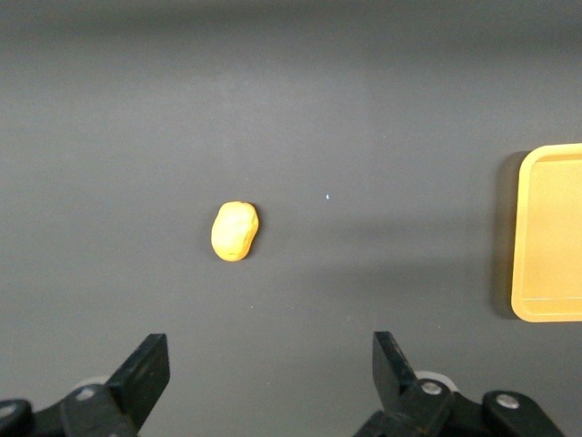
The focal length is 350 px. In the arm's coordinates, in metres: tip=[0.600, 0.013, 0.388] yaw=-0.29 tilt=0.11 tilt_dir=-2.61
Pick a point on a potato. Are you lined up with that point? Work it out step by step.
Potato: pixel (235, 227)
Spot straight below the gripper: (305, 220)
Error right in the image ≈ -0.102 m
Error up in the image ≈ -0.002 m
Image right, in the arm's axes = (cos(yaw), sin(yaw)) = (cos(-0.29), sin(-0.29)) = (0.958, -0.286)
Image up, in the arm's axes = (-sin(yaw), cos(yaw)) = (0.286, 0.958)
Move = error right × image right + error up × image up = -0.102 × (0.958, -0.286) + (-0.002) × (0.286, 0.958) = (-0.098, 0.027) m
Target = tip + move = (0.600, 0.013) + (-0.098, 0.027) = (0.502, 0.040) m
Length of the move = √((-0.098)² + 0.027²) = 0.102 m
Lined up (within 0.02 m)? 0.102 ≥ 0.02, so no
